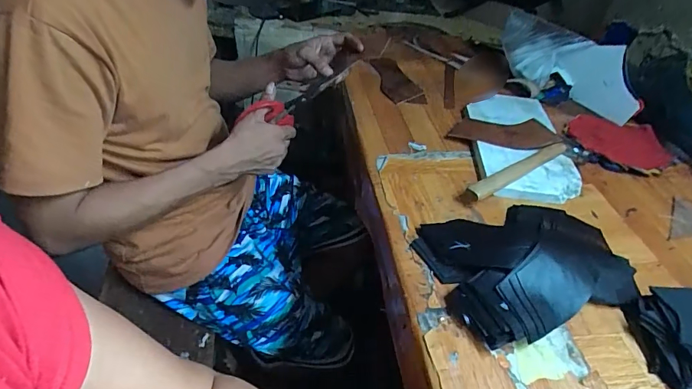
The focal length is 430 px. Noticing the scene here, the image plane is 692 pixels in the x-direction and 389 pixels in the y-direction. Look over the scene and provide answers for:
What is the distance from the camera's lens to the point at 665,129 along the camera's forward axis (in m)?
0.78

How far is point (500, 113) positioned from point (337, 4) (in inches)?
29.92

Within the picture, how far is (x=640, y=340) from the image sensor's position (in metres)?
0.45

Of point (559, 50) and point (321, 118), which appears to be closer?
point (559, 50)

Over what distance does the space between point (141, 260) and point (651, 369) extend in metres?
0.70

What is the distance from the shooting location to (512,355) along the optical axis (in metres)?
0.43

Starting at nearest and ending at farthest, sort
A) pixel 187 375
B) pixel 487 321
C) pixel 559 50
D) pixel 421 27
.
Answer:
pixel 187 375 < pixel 487 321 < pixel 559 50 < pixel 421 27

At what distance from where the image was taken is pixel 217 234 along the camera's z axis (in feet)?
2.44

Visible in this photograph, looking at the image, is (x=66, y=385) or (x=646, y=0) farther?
(x=646, y=0)

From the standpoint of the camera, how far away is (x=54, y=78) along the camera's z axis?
0.46 m

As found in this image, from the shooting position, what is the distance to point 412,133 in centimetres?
79.6

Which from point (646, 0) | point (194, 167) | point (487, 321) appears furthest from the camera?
point (646, 0)

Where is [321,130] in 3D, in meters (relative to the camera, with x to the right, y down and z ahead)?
(-0.071, -0.183, 1.222)

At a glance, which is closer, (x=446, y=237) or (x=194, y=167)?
(x=446, y=237)

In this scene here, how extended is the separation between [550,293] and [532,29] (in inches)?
28.30

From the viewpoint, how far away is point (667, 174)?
28.04 inches

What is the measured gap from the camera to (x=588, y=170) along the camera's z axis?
2.287ft

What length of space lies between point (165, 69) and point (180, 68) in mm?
40

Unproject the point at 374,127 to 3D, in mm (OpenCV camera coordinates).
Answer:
(57, -132, 842)

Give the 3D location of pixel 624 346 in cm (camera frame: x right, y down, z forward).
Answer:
(29.6, 16.1, 45.3)

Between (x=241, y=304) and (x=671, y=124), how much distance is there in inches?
32.53

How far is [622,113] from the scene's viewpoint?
816mm

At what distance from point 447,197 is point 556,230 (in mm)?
146
